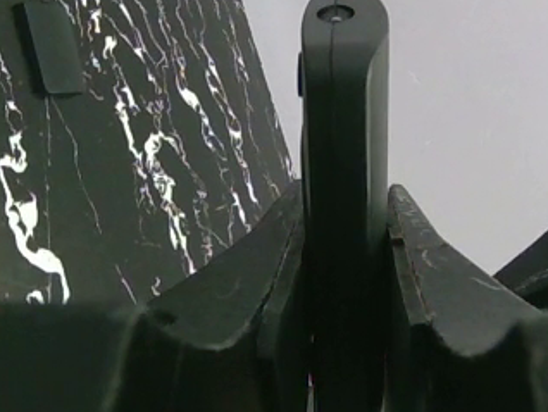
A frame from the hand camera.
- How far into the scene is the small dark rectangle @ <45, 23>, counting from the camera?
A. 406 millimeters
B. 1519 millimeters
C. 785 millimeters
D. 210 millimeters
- A.
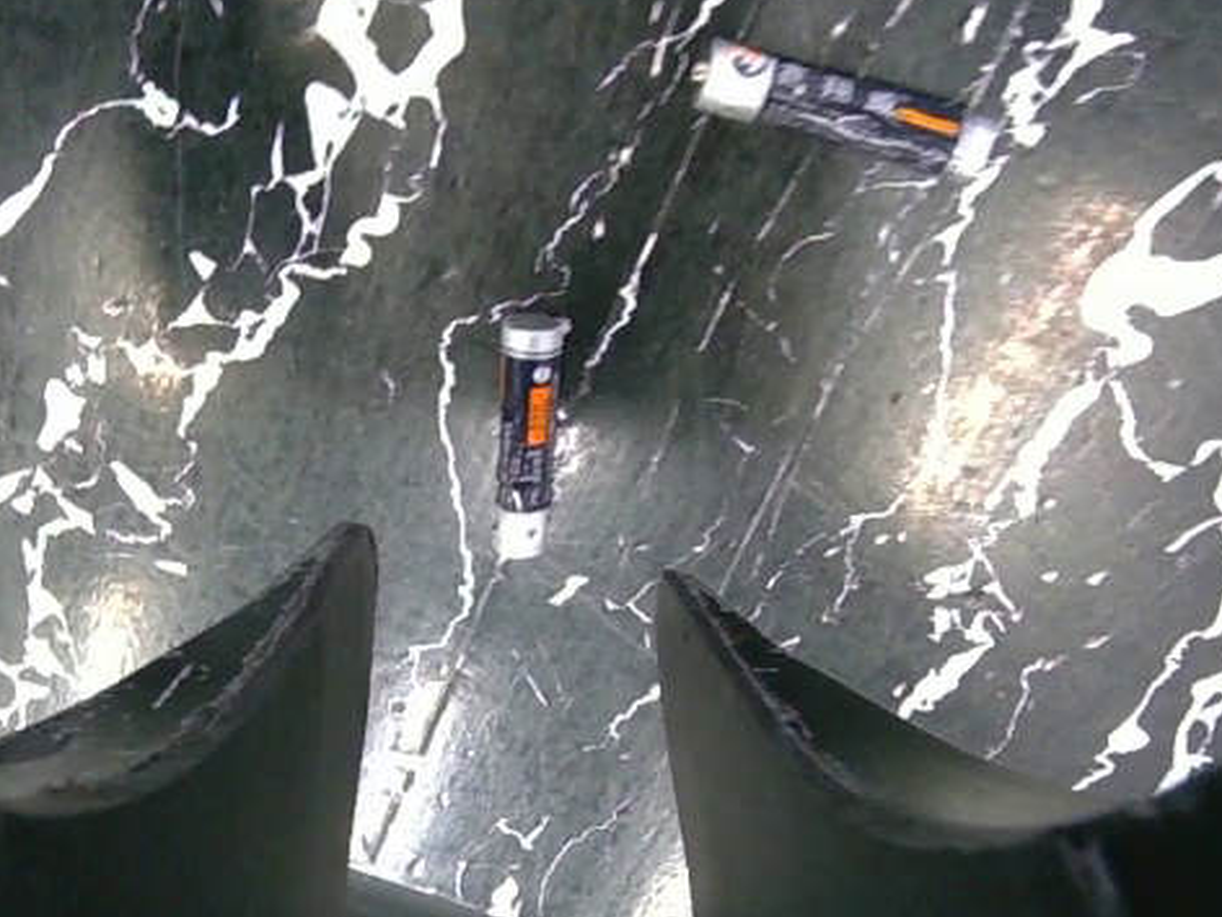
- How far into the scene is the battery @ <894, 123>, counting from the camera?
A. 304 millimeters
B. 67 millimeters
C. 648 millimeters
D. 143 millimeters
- D.
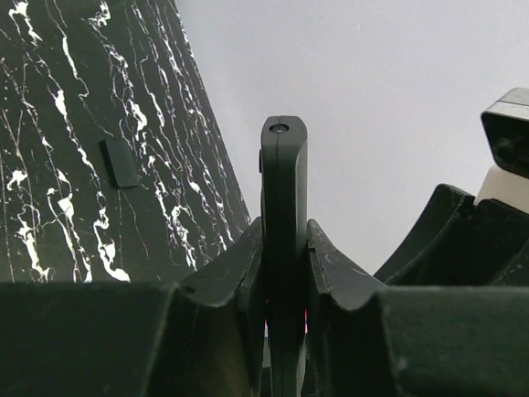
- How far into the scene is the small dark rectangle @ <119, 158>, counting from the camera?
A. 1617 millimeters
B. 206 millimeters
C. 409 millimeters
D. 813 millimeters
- C.
